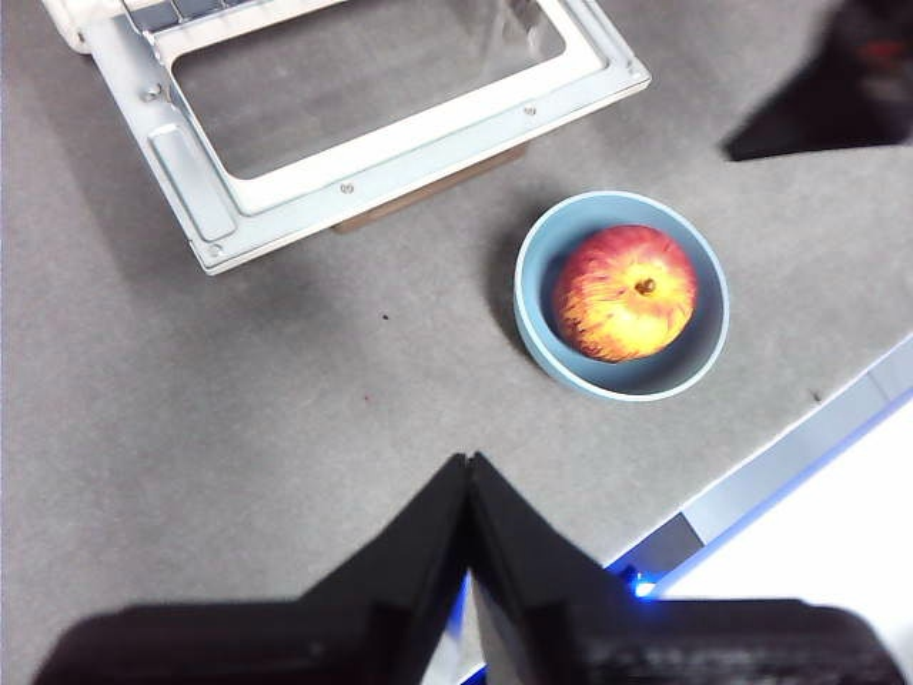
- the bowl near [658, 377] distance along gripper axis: 8.9 inches.
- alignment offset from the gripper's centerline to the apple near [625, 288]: Right by 3.2 inches, then down by 0.8 inches.
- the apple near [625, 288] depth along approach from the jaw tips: 8.6 inches.
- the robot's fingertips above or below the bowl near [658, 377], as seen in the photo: Below.
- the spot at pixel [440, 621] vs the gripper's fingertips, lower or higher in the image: Lower.
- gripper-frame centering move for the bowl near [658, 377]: Right by 4.1 inches, then down by 2.9 inches.
